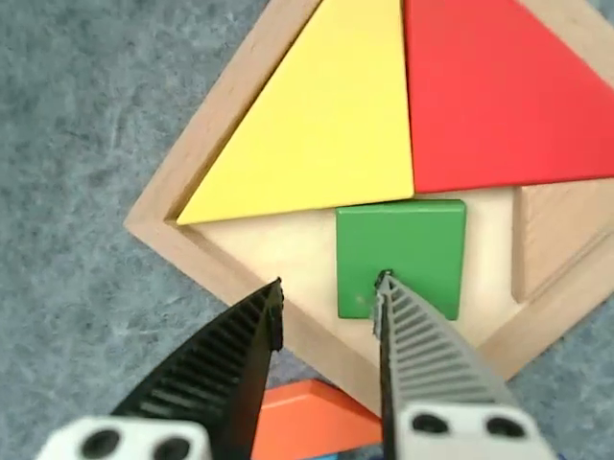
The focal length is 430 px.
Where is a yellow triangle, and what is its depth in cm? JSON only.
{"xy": [326, 126], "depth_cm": 11.5}
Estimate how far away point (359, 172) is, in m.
0.118
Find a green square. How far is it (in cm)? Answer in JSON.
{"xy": [401, 254], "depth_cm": 12.5}
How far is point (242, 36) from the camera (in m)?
0.120
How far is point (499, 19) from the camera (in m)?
0.104
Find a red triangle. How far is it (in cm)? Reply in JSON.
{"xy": [500, 95], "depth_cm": 10.9}
